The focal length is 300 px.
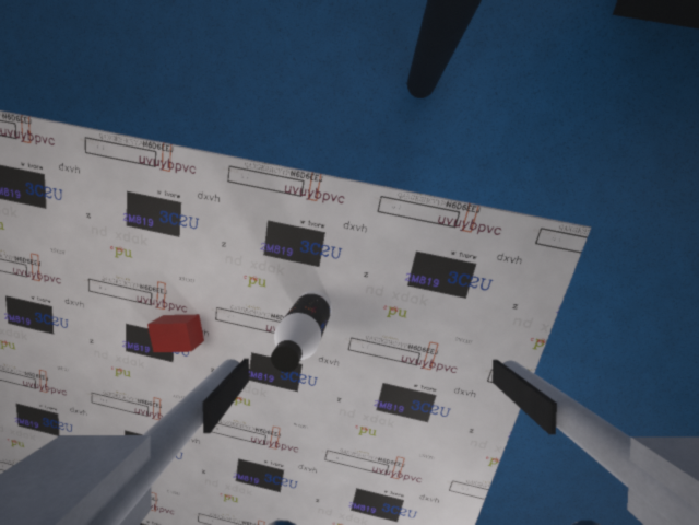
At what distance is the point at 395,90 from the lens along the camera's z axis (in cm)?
95.1

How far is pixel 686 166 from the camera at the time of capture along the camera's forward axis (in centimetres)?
92.1

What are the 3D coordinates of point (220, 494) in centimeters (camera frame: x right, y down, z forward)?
(-23.8, 42.7, 55.3)

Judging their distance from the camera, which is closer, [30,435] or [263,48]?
[30,435]

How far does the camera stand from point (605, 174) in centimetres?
94.7

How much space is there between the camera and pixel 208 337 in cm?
47.9

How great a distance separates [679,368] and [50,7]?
97.62 inches

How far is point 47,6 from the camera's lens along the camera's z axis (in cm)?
99.6

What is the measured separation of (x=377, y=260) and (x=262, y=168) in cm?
20.2

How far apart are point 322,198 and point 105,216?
0.330 meters

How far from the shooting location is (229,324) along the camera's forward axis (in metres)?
0.469

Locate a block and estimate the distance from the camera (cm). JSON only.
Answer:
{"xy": [176, 333], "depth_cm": 44.3}

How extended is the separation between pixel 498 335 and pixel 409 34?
931mm

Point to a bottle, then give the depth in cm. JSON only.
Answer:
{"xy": [300, 330], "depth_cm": 33.4}

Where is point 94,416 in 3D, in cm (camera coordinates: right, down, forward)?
(-45.7, 27.5, 53.9)

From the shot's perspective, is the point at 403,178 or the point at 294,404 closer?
the point at 294,404

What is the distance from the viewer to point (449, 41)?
58.7 cm

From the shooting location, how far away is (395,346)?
45.0 centimetres

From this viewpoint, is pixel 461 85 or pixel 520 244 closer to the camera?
pixel 520 244
